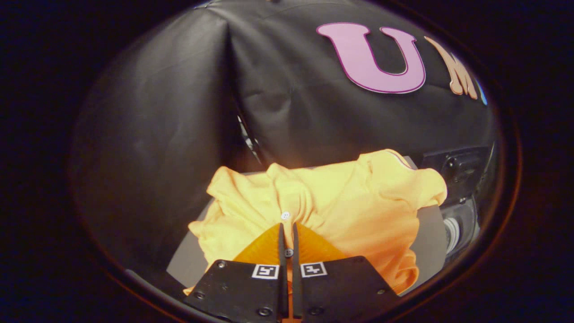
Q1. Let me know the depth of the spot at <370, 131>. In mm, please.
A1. 410 mm

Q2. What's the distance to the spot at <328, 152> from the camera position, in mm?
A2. 464 mm

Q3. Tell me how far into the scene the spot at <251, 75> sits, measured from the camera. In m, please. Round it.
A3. 0.31 m

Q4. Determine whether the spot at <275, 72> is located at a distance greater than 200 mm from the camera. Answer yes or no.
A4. Yes

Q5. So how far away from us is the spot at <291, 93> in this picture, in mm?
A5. 357 mm

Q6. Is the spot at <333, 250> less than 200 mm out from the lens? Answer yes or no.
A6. Yes

